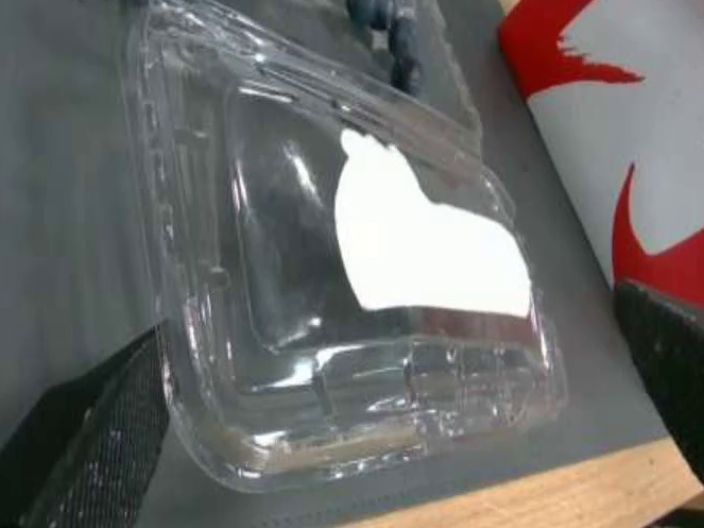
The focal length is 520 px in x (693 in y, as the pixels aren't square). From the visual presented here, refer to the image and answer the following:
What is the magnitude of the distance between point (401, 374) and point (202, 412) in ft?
0.241

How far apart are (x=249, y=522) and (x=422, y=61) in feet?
0.695

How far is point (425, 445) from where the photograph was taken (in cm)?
18.5

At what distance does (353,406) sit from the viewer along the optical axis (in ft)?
0.544

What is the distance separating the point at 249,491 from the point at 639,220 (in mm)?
346

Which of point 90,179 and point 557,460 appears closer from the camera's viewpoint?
point 90,179

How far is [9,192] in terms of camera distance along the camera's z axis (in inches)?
5.28

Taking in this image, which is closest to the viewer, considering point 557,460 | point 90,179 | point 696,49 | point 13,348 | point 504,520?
point 13,348

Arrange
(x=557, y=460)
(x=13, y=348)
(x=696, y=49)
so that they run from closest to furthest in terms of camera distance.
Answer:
(x=13, y=348) → (x=557, y=460) → (x=696, y=49)

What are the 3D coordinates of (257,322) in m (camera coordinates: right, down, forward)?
(-0.028, 0.013, 0.155)

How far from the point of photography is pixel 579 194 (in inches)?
16.42

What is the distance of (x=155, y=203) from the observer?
0.497 feet

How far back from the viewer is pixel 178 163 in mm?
157

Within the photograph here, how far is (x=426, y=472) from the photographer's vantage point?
18.4cm

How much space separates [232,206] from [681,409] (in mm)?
125

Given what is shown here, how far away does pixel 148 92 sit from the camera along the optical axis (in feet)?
0.524

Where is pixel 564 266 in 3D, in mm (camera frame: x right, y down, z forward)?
(145, 1, 352)

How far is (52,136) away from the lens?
0.487 feet

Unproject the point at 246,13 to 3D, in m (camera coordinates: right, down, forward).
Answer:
(-0.048, -0.086, 0.235)

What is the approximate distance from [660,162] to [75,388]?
0.392 m

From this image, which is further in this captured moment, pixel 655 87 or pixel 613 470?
pixel 655 87

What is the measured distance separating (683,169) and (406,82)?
217 millimetres

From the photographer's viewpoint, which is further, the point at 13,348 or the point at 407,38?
the point at 407,38
